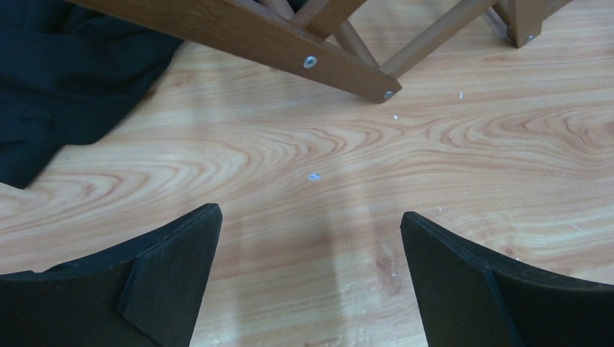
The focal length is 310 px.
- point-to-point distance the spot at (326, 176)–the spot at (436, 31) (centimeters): 12.3
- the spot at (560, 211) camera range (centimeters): 23.4
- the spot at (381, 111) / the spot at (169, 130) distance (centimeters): 16.0
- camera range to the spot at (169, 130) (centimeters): 22.1
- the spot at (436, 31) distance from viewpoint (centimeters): 20.9
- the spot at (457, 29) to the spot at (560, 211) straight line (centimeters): 15.7
